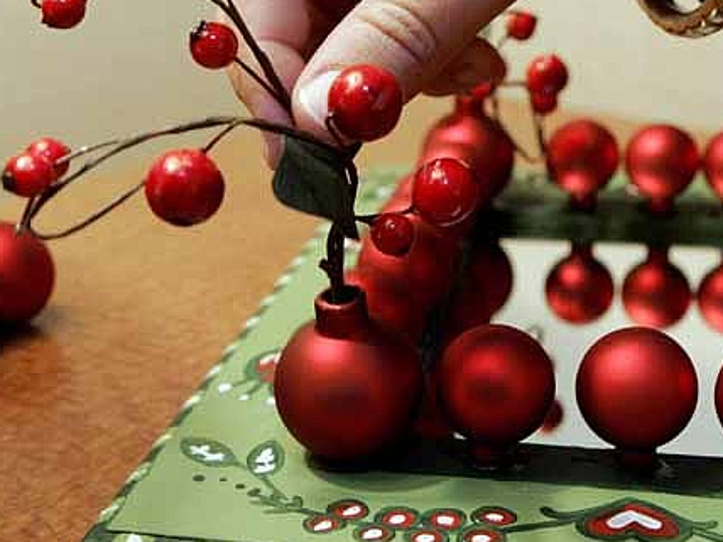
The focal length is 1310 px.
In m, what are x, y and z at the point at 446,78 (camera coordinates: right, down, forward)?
(0.03, -0.07, 0.47)

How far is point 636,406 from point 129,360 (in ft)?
0.68

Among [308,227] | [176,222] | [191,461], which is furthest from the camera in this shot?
[308,227]

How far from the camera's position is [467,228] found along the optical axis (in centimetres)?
51

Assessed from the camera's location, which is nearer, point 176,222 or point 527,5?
point 176,222

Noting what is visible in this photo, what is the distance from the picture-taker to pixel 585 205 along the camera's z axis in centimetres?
53

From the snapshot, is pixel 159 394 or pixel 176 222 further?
pixel 159 394

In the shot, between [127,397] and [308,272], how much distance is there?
85 millimetres

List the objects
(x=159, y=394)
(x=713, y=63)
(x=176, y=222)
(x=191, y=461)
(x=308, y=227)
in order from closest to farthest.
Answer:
(x=176, y=222) < (x=191, y=461) < (x=159, y=394) < (x=308, y=227) < (x=713, y=63)

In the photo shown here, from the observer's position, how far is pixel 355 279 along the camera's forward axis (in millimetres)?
429

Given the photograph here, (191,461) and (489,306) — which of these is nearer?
(191,461)

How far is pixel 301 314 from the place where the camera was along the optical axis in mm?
458

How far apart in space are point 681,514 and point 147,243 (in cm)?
32

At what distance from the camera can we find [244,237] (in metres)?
0.60

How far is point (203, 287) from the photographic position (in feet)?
1.78

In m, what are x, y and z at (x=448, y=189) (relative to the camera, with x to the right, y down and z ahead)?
(0.02, -0.02, 0.31)

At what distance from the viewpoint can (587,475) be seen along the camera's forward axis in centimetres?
35

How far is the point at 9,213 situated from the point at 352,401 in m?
0.34

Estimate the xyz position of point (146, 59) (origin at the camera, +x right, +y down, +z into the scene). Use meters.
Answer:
(-0.11, -0.11, 0.67)

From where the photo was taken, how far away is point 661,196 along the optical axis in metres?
0.53

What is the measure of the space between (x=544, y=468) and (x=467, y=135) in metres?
0.21

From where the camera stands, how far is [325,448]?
347 millimetres

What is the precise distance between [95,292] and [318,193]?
0.81ft
